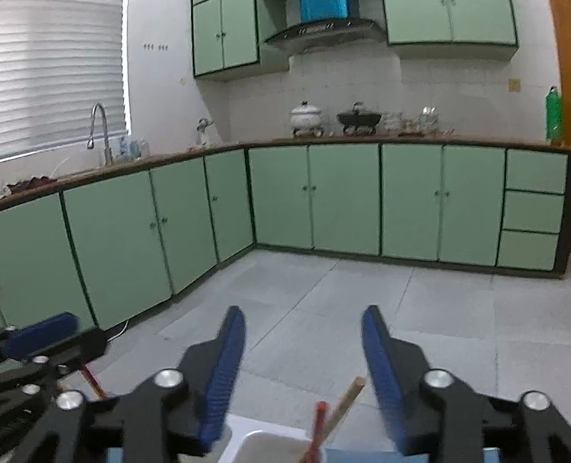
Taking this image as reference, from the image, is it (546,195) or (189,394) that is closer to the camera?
(189,394)

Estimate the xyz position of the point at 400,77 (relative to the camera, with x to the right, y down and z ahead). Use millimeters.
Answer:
(793, -1085, 2107)

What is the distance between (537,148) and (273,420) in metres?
1.769

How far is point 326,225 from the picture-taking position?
217.3cm

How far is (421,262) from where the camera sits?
1.937 metres

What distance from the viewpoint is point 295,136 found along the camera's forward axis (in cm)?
232.8

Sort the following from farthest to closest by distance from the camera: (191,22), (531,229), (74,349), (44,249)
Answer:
(191,22) > (531,229) > (44,249) > (74,349)

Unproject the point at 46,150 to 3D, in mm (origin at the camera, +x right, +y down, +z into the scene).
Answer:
(-1342, -452, 1508)

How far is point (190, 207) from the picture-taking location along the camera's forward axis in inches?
73.09

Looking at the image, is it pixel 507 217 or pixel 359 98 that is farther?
pixel 359 98

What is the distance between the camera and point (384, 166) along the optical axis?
1.863 meters

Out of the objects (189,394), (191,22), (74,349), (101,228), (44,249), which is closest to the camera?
(189,394)

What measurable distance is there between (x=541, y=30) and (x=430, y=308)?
199.7 cm

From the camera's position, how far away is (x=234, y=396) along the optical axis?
1094mm

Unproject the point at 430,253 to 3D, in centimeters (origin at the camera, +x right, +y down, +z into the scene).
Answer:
(85.7, 13.3, 188.5)

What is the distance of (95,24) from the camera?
1.611m

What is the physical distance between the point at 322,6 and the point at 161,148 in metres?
1.502

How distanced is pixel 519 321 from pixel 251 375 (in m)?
1.211

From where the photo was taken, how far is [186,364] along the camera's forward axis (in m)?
0.088

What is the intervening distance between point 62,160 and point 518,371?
2.423 metres

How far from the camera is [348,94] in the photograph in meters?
2.333

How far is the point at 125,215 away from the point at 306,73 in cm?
176.1

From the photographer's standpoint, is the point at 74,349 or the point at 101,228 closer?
the point at 74,349
